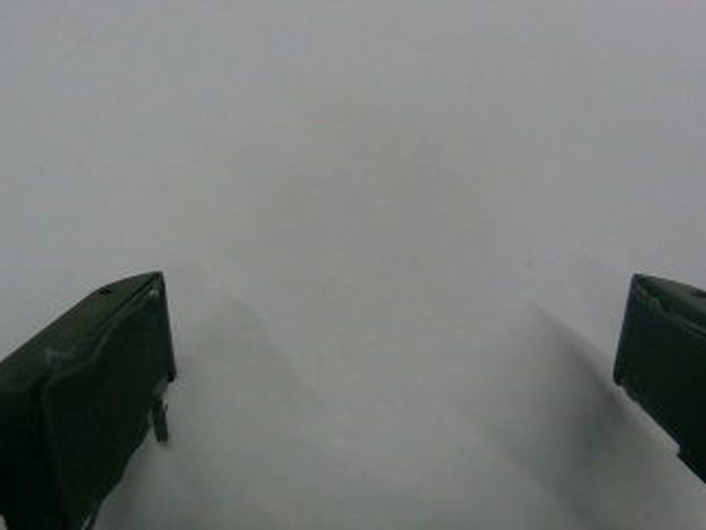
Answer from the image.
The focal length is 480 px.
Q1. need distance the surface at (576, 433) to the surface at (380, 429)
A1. Around 4.2 cm.

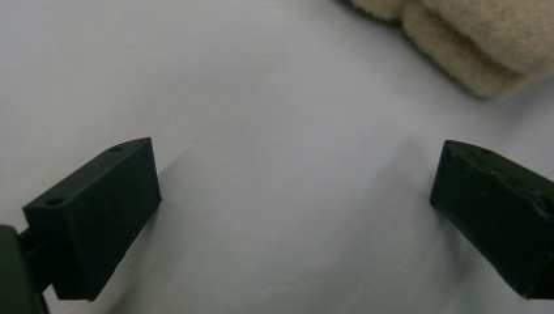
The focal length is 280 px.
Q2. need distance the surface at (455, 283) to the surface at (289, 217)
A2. Around 5.6 cm.

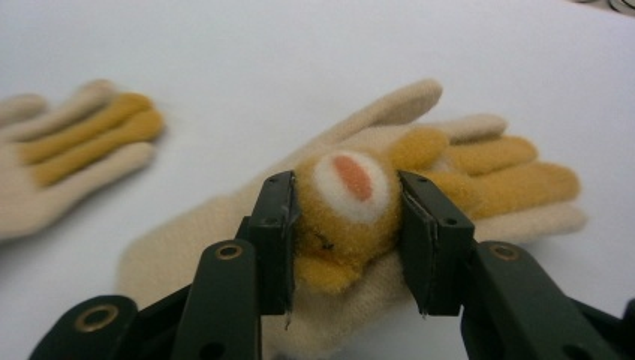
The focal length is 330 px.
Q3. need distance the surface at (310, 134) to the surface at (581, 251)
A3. Around 14.1 cm.

